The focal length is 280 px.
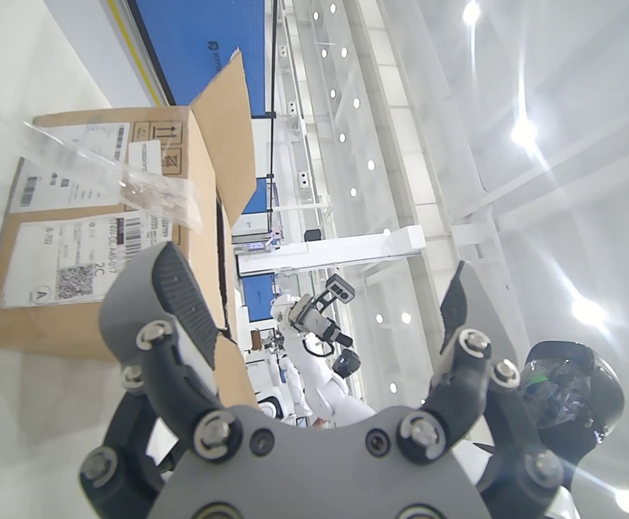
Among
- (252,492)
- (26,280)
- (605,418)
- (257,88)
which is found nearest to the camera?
(252,492)

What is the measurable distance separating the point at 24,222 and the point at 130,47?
2.622 meters

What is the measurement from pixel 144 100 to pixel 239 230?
433.9 centimetres

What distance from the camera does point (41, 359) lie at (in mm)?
253

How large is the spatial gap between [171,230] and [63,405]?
219mm

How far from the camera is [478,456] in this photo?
1.557ft

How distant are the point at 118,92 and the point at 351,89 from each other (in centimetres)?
826.6

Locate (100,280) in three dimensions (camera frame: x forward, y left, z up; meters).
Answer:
(0.246, 0.193, -0.019)

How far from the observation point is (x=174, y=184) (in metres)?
0.278

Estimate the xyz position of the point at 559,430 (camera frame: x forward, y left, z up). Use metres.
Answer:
(0.460, -0.440, -0.312)

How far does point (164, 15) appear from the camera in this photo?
6.147ft

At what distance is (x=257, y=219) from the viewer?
598.1cm

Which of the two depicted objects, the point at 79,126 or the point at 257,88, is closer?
the point at 79,126

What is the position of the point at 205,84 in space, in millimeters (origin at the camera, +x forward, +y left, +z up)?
(2493, 1025, 1641)

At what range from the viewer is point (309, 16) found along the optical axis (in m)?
8.824

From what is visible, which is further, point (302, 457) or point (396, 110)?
point (396, 110)

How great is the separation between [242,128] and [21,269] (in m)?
0.319

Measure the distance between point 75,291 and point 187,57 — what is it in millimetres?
2765

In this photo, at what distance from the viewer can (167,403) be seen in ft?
0.229

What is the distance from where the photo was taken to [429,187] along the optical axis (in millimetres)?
7362

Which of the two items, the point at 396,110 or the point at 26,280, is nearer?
the point at 26,280

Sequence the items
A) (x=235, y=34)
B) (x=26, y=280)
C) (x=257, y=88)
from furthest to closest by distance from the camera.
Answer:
(x=257, y=88)
(x=235, y=34)
(x=26, y=280)

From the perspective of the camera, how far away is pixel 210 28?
6.647 ft
